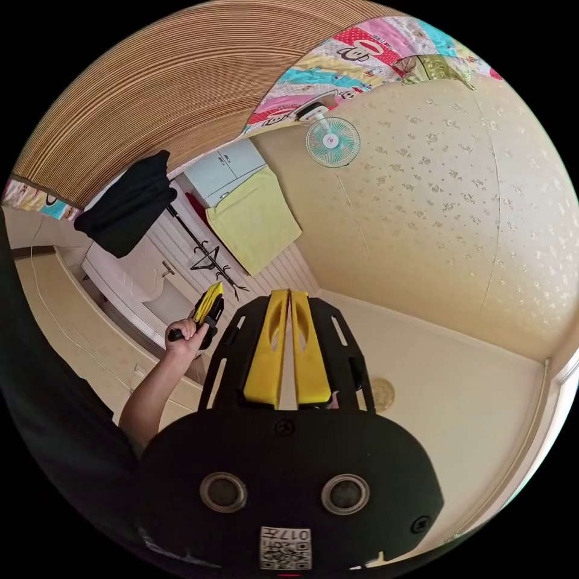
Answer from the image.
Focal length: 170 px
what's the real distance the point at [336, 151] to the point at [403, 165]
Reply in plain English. As the crow flies, the point at [336, 151] to the point at [403, 165] is 24.8 in.
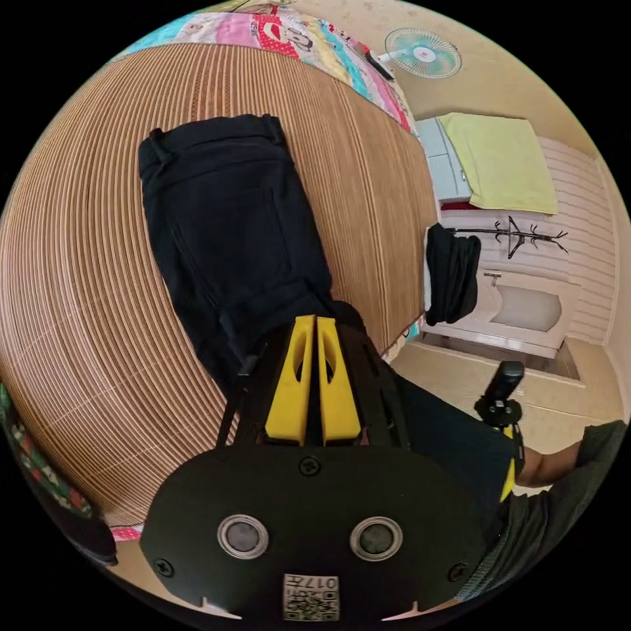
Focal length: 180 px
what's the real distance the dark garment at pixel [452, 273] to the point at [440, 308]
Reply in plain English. As the crow flies, the dark garment at pixel [452, 273] to the point at [440, 308] is 5.6 in.
